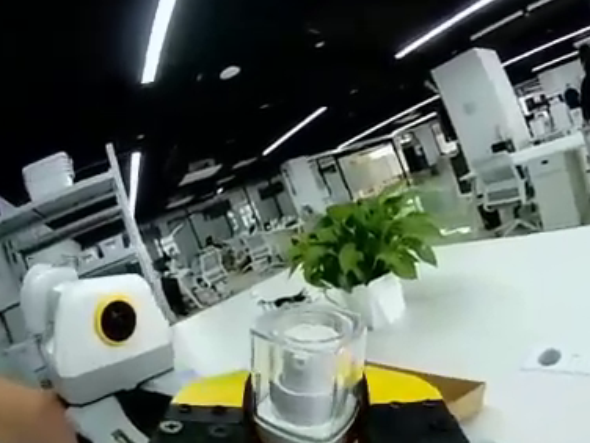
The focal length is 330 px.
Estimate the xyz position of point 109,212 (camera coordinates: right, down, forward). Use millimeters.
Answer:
(-2008, -100, 3178)

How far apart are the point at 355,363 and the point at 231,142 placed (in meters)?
5.814

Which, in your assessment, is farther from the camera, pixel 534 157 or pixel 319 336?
pixel 534 157

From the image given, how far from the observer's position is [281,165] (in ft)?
20.341

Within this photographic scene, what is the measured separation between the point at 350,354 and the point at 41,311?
162 mm

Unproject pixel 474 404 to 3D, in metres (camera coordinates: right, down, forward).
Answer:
(0.230, 0.236, 0.334)

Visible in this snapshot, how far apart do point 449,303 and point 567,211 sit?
2642 mm

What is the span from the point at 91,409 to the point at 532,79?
6686 mm

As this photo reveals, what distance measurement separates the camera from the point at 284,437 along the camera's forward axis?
7.6 centimetres

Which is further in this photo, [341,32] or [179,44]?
[341,32]

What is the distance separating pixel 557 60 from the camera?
3.871 meters

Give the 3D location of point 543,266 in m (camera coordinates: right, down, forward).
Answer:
(0.601, 0.106, 0.632)

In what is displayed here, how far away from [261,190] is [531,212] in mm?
4606

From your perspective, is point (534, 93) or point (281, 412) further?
point (534, 93)

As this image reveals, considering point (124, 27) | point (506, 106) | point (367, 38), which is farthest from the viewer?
point (506, 106)

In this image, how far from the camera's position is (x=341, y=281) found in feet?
2.425

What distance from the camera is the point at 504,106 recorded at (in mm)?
4345

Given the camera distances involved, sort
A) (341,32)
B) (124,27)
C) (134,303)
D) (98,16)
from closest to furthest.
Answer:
(134,303) → (98,16) → (124,27) → (341,32)

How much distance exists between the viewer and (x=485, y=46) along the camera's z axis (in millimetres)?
4407

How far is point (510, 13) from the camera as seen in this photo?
3.363 metres

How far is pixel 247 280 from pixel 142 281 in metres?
5.707

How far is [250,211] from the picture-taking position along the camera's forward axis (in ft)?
20.197

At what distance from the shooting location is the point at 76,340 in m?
0.130
